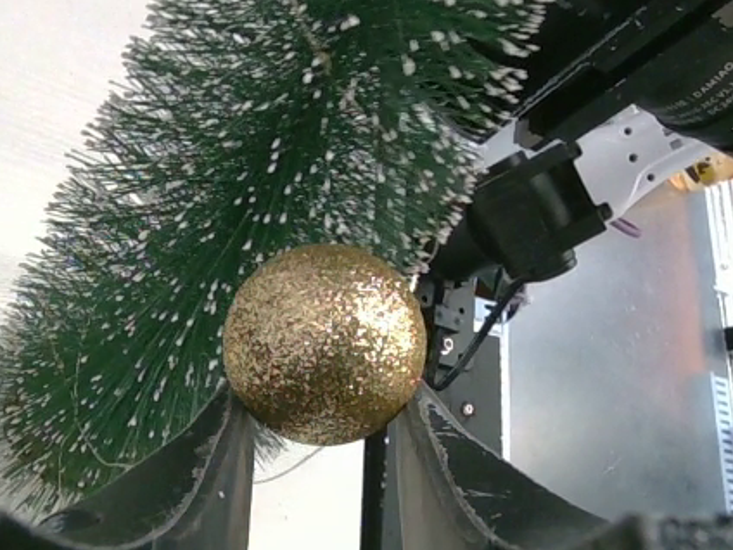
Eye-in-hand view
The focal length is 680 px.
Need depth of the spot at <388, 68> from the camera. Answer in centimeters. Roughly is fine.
15 cm

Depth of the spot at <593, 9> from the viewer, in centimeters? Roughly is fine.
19 cm

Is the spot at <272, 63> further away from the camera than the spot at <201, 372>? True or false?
false

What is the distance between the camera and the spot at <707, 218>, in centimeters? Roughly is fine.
90 cm

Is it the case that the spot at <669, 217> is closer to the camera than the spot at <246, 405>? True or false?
false

